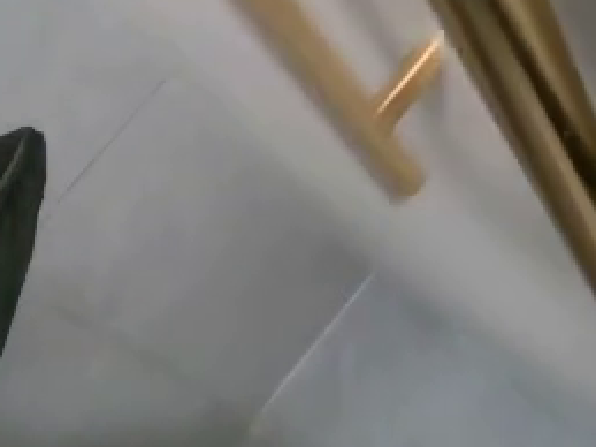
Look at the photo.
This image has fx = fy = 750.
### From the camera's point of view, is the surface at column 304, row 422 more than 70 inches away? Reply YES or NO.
NO.

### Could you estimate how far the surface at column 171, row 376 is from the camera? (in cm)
77.5 centimeters.

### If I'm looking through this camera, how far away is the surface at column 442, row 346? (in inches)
31.4 inches.

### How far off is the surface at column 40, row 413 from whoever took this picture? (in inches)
27.5 inches.

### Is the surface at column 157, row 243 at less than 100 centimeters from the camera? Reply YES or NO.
YES.

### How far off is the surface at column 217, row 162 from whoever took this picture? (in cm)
66.8 centimeters.

